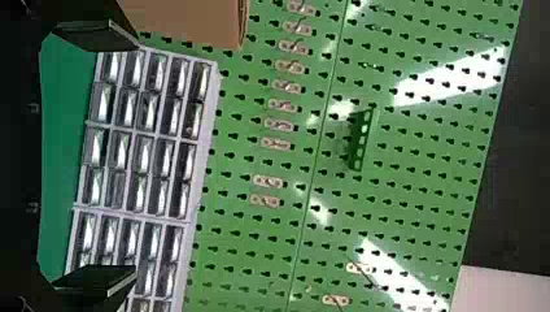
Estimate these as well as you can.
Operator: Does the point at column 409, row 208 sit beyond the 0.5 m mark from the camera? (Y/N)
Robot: Y
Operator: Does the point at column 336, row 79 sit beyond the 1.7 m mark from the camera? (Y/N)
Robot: N
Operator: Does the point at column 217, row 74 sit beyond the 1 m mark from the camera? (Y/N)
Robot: N
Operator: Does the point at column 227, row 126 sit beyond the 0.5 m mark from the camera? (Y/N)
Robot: Y
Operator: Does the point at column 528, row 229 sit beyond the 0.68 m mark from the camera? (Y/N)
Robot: Y
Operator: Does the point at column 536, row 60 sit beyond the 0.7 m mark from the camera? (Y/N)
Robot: Y
